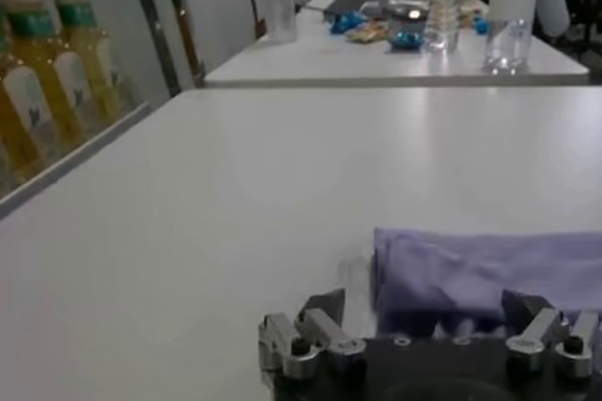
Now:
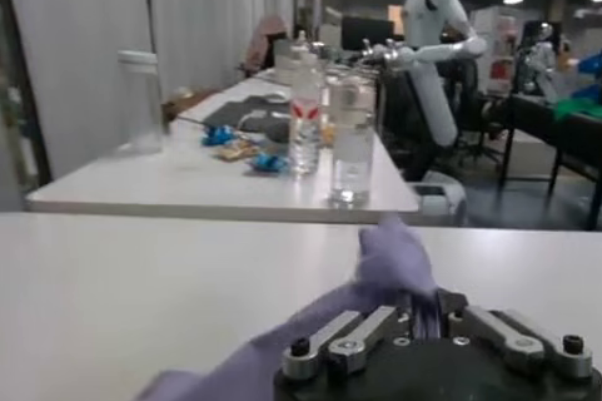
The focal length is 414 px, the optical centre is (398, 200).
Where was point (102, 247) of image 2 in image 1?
[287, 112]
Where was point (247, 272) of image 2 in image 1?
[435, 127]
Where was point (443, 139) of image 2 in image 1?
[554, 28]
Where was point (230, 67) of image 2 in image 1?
out of view
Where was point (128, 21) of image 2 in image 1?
out of view
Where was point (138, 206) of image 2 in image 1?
[299, 81]
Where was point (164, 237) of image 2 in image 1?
[339, 102]
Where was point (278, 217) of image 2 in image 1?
[436, 87]
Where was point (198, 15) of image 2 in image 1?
out of view
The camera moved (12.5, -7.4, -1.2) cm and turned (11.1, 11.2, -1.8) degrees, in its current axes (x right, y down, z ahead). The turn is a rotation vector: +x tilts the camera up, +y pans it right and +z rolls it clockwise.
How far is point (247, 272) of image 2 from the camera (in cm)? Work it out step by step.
Match in image 1: (435, 127)
Lens distortion: small
Corrected for the turn = (435, 127) rotated by (-11.1, -11.2, 1.8) degrees = (355, 208)
Disparity in x = 355 − 247 = 108 px
Pixels from centre = 355 − 398 = -43 px
Depth = (focal length × move right − pixels from centre × move ahead) ÷ disparity = (414 × 12.5 − (-43) × (-1.2)) ÷ 108 = (5175 − 51.6) ÷ 108 = 5123.4 ÷ 108 = 47.4 cm
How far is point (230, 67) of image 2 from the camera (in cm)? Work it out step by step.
Match in image 1: out of view, so can't triangulate
Depth by eye ≈ 455.3 cm
